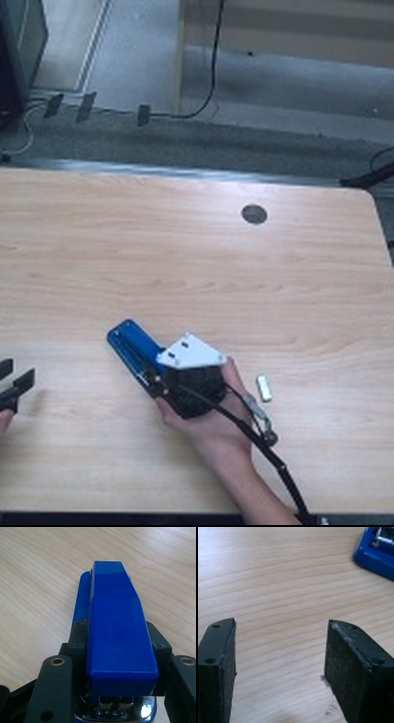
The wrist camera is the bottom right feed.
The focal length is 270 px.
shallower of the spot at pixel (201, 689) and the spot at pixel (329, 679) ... the spot at pixel (201, 689)
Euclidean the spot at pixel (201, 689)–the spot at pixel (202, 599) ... 9.0 cm
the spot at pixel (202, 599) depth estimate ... 15.1 cm
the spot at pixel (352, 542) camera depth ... 23.4 cm
